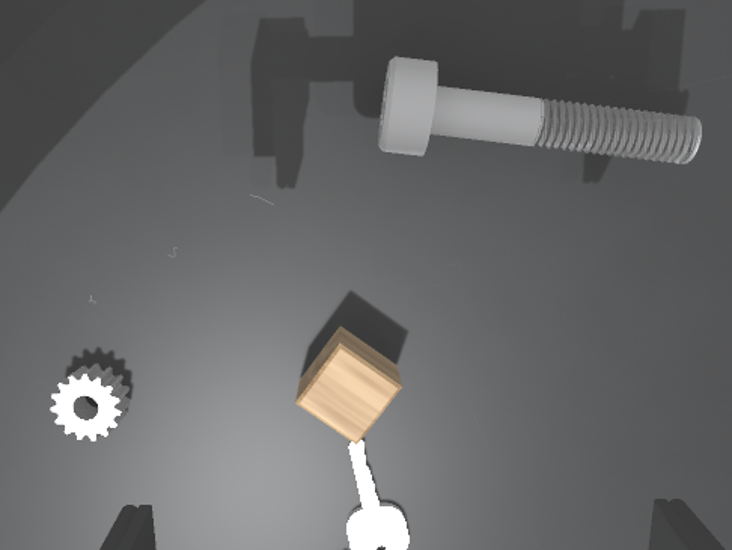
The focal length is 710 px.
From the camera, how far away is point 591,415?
0.277 meters

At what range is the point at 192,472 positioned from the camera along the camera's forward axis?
0.907 ft

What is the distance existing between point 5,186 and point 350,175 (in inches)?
4.93

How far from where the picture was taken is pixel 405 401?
0.899ft

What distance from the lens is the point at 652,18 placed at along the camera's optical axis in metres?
0.252

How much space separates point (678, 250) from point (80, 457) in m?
0.240

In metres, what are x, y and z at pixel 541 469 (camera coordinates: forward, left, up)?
(0.280, -0.069, -0.076)

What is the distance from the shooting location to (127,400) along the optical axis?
0.268m

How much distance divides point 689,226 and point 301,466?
0.557 feet

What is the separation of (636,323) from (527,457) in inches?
2.58

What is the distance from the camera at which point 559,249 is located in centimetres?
26.5

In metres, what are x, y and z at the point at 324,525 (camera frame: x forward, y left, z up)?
(0.282, 0.017, -0.100)

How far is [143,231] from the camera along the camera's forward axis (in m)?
0.259

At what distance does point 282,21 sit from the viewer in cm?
24.8
